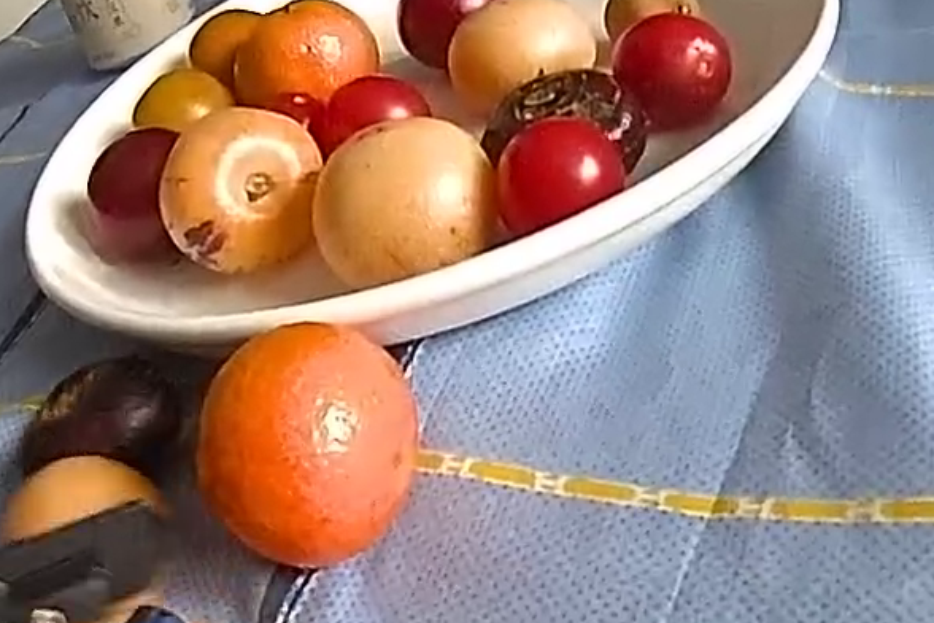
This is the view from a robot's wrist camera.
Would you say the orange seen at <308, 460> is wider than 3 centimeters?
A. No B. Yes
B
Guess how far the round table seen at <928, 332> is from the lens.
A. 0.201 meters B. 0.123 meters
A
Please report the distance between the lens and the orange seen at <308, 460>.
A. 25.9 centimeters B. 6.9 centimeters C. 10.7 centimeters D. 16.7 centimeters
D
